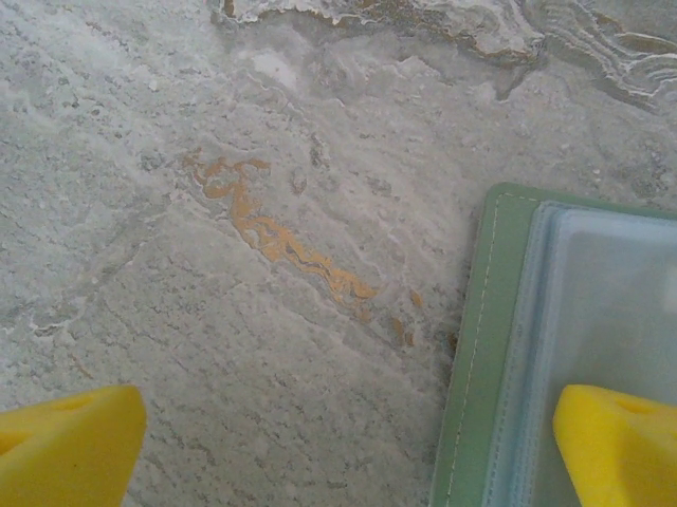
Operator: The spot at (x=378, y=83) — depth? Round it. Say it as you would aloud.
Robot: Twelve centimetres.
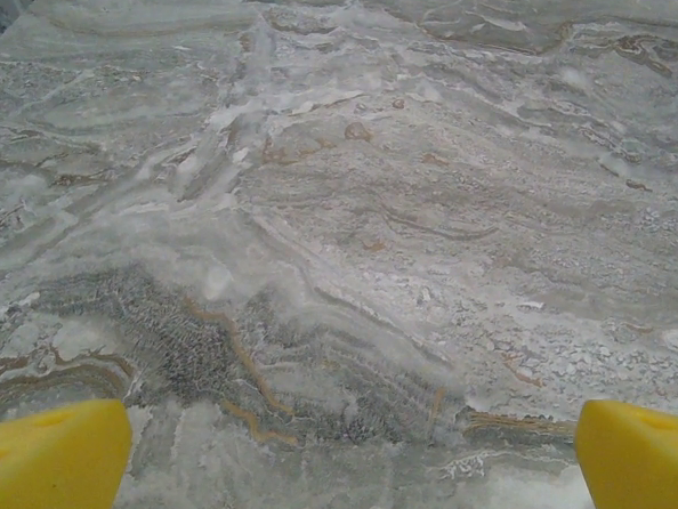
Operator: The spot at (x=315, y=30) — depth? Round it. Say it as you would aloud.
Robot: Thirty centimetres.
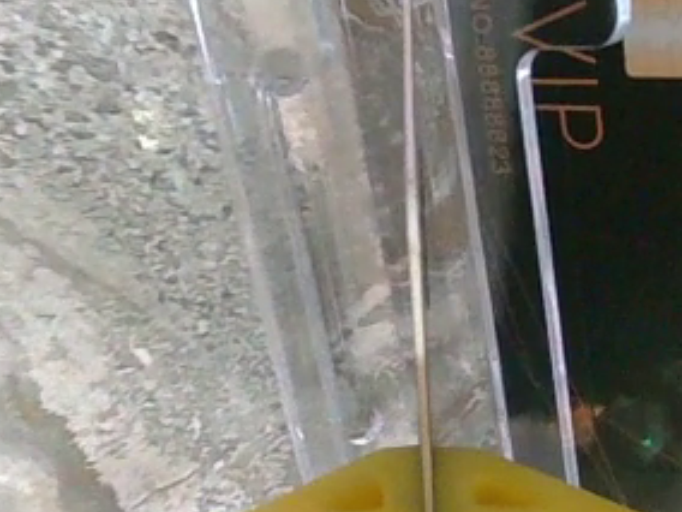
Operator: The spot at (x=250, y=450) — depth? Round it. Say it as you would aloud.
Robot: Sixteen centimetres.
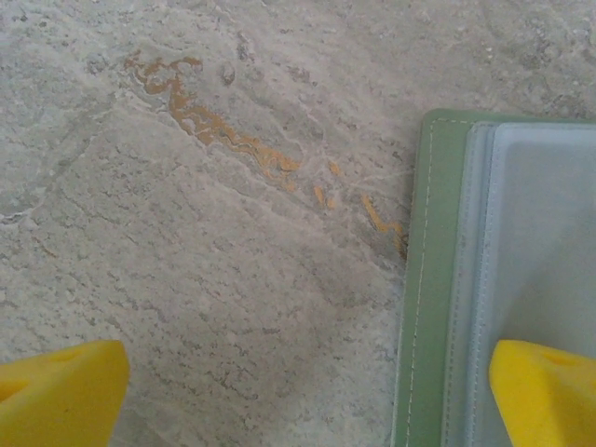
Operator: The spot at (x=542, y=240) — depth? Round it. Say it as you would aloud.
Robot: Ten centimetres.
